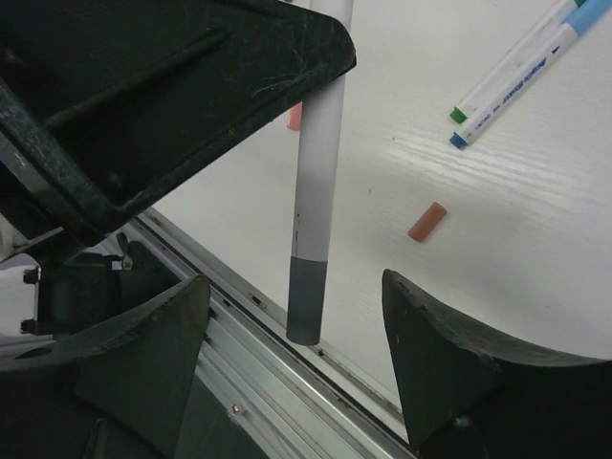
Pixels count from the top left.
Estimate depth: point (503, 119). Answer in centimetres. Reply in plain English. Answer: The camera sees point (503, 119) at a depth of 25 cm.
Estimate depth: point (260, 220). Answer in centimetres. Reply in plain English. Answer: The camera sees point (260, 220) at a depth of 39 cm.
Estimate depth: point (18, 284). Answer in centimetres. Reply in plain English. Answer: The camera sees point (18, 284) at a depth of 34 cm.
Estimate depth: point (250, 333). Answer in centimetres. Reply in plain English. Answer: The camera sees point (250, 333) at a depth of 38 cm.
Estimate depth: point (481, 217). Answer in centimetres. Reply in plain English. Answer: The camera sees point (481, 217) at a depth of 26 cm.
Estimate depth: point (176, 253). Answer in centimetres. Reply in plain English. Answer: The camera sees point (176, 253) at a depth of 48 cm.
